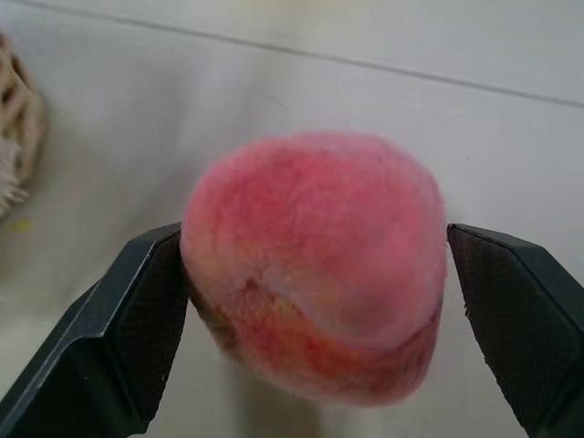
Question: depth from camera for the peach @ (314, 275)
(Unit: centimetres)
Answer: It's roughly 6.4 centimetres from the lens.

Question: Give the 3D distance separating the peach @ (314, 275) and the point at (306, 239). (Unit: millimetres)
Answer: My estimate is 7 millimetres.

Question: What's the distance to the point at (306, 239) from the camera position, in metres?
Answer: Its depth is about 0.064 metres.

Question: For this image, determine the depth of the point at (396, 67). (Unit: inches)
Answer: The depth is 7.6 inches.

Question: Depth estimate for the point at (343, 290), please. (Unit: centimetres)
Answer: Roughly 6.4 centimetres.

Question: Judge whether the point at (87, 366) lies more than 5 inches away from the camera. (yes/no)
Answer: No

